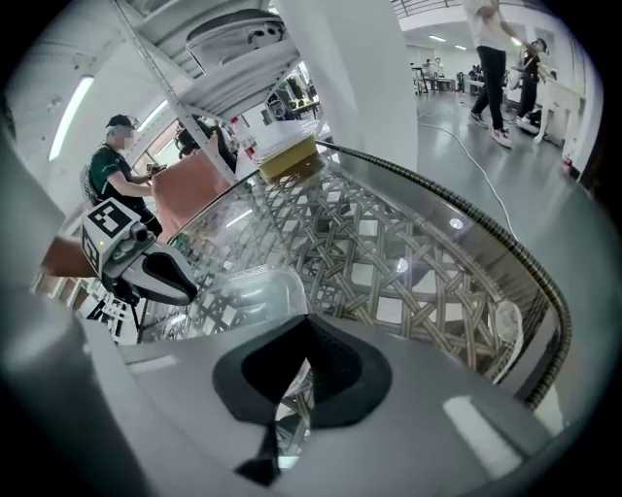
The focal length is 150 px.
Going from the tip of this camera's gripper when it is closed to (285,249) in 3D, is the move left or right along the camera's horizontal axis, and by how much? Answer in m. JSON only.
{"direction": "left", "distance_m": 0.024}

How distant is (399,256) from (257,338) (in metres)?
0.135

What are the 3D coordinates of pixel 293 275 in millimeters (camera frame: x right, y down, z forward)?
(-17, 35, 165)

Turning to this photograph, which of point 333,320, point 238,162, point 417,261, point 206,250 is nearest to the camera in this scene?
point 333,320

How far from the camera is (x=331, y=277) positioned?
146 millimetres

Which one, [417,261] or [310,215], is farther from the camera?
[310,215]

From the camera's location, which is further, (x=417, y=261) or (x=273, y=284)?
(x=273, y=284)

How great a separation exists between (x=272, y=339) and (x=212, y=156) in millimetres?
628

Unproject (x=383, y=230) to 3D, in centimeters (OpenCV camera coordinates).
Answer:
(8.2, -1.6, 15.0)

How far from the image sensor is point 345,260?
0.150 metres

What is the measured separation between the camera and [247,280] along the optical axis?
189mm

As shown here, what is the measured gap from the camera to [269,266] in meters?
0.188

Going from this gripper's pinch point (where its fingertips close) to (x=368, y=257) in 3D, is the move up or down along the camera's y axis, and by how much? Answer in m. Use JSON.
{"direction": "up", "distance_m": 0.040}

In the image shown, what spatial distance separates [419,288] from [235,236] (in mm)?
286

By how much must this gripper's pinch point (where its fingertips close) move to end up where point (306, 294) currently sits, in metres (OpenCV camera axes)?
(0.005, -0.002, 0.039)

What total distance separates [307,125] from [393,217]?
0.963m

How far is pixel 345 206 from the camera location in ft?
0.642

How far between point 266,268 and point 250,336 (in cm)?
11.9

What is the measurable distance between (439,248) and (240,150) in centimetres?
155.9

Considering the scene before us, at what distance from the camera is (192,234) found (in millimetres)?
357

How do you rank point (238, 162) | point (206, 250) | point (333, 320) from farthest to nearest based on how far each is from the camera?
1. point (238, 162)
2. point (206, 250)
3. point (333, 320)

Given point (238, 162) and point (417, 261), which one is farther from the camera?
point (238, 162)

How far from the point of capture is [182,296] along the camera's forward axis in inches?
6.22

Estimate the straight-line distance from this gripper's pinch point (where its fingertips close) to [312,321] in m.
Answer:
0.016

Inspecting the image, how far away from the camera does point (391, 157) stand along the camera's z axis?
0.420 metres

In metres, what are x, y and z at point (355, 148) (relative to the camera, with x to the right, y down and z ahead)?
(0.152, -0.317, 0.418)

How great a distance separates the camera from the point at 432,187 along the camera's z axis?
14.0 centimetres
